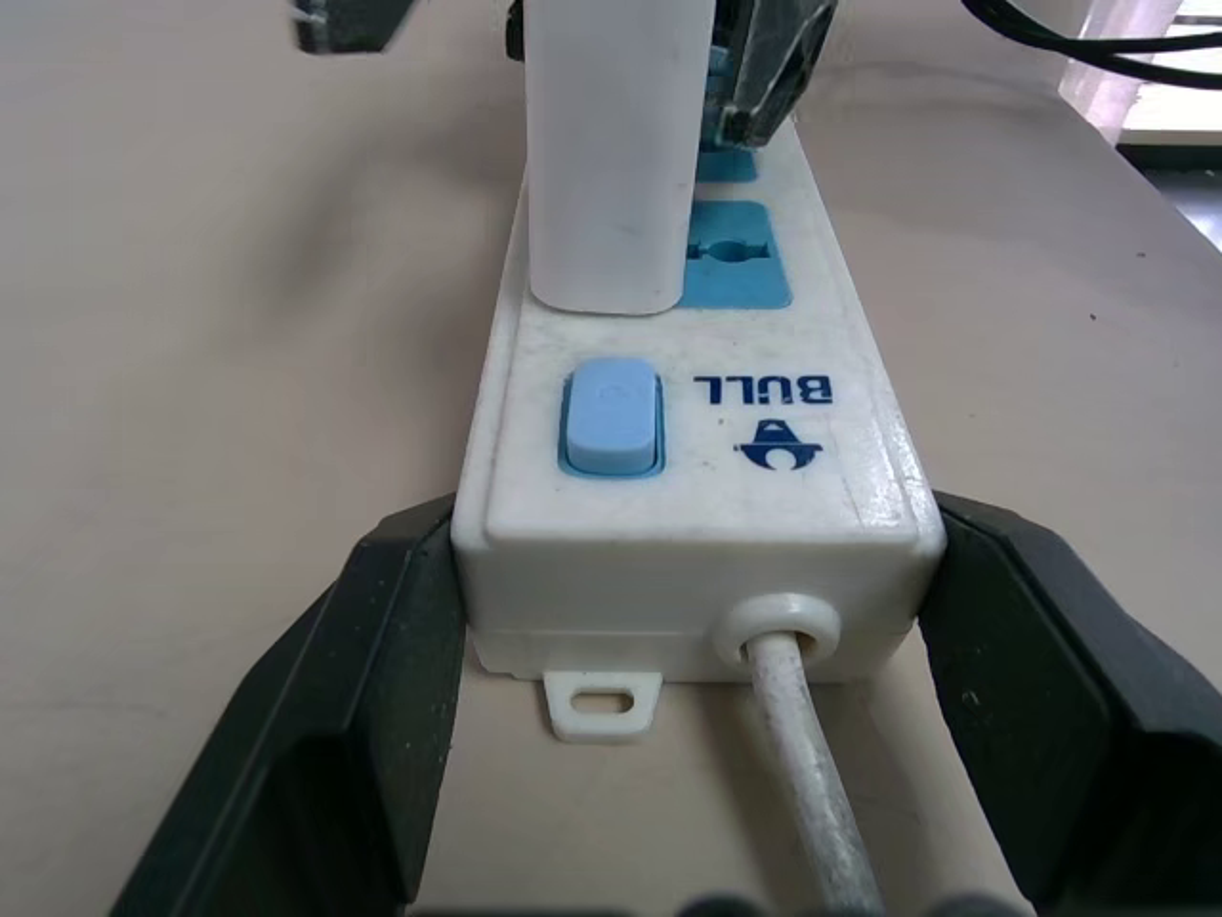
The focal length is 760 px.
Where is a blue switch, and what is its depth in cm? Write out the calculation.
Position in the image: (611, 419)
Endpoints: (562, 417), (661, 417)
Apparent size = 661 - 562 = 99 px
Physical size ≈ 1.2 cm
Distance = focal length × physical size / apparent size = 760 × 1.2 / 99 = 9.2 cm
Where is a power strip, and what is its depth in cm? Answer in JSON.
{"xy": [688, 488], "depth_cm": 8.9}
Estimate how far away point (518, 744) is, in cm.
10.0
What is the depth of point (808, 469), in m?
0.091
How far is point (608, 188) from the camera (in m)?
0.098
